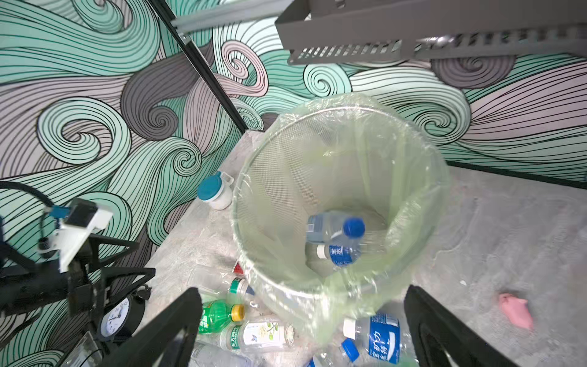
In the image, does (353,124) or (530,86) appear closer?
(353,124)

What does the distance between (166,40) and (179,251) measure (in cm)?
60.6

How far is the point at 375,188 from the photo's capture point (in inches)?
16.27

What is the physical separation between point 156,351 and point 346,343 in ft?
1.27

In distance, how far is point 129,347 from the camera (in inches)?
2.41

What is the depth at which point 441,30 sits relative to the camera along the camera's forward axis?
0.725 feet

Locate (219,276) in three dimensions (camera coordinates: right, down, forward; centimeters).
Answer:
(-22.1, 24.4, 55.8)

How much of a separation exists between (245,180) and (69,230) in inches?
9.87

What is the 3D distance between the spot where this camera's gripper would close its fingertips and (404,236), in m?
0.16

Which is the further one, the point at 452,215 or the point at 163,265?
the point at 163,265

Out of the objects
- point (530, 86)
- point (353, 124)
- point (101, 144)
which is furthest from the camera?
point (101, 144)

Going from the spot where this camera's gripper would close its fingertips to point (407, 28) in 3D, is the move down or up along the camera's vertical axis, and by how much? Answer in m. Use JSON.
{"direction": "up", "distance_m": 0.212}

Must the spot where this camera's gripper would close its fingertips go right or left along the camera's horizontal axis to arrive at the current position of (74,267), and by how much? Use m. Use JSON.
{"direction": "left", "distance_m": 0.325}

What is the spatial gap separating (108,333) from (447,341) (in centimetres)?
77.7

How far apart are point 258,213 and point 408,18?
0.985 ft

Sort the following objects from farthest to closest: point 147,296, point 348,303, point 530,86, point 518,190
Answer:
point 147,296 → point 518,190 → point 530,86 → point 348,303

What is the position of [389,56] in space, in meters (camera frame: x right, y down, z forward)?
(0.115, -0.152, 0.271)

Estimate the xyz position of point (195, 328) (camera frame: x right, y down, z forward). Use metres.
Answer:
(-0.048, 0.062, 0.092)

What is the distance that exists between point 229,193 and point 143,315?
38.4cm

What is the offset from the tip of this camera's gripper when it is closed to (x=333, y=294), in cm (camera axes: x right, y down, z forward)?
(2.9, 4.2, 8.6)

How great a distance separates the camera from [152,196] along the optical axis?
688mm

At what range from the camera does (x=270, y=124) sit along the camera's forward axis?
2.675 feet

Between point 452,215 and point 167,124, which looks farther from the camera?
point 167,124

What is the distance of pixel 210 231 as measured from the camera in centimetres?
65.4

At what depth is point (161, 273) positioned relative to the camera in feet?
2.06

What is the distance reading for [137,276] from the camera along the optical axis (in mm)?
348

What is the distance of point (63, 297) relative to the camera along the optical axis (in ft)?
0.96
